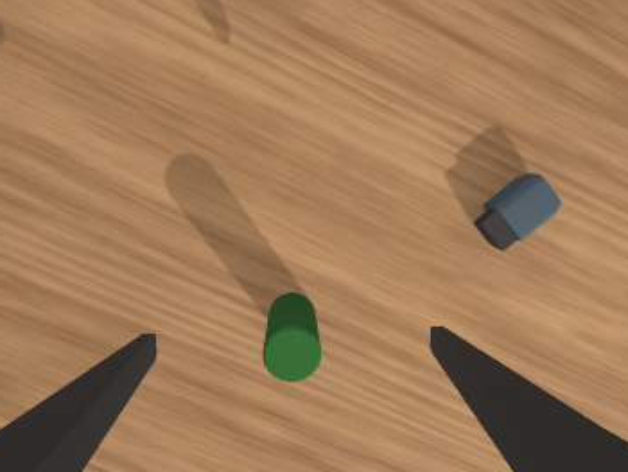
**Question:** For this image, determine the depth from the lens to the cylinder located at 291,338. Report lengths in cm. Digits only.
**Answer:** 15.3

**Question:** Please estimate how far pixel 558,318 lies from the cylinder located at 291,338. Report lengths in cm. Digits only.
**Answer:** 16.6

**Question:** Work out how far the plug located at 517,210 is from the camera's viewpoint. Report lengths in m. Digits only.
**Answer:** 0.175

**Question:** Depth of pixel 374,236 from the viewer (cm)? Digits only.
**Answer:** 19.0

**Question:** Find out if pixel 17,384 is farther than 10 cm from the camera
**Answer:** Yes

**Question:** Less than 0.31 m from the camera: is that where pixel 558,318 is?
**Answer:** Yes

